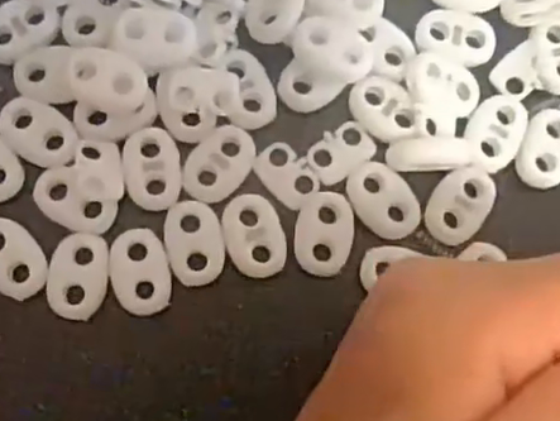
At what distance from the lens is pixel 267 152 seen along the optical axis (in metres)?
0.217

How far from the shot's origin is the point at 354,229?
214 millimetres

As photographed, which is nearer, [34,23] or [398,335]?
[398,335]

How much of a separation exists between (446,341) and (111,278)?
0.099 meters

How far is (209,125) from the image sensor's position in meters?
0.214

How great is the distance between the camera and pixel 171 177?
0.210 m

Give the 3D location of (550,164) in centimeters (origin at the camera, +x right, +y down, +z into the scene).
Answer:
(7.4, -1.2, 22.0)

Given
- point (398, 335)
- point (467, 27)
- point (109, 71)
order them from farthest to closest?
point (467, 27)
point (109, 71)
point (398, 335)

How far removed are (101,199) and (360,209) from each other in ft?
0.226

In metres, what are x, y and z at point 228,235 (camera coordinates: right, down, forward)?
(-0.014, 0.007, 0.210)

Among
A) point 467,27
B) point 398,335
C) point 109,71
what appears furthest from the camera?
point 467,27

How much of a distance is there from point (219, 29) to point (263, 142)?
0.033 meters

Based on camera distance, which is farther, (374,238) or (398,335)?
(374,238)

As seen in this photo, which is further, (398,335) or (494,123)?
(494,123)

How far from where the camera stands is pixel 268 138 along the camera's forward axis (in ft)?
0.717

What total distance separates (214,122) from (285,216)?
3.2 centimetres

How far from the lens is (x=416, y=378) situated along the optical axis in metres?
0.135

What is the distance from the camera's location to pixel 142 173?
210 mm

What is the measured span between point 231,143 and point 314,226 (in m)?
0.032

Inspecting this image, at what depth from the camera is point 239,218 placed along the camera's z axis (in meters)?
0.212

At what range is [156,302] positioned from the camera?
205 millimetres

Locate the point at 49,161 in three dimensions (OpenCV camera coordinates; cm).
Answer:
(-6.1, -1.3, 20.9)

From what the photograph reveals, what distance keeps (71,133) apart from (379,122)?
83 millimetres
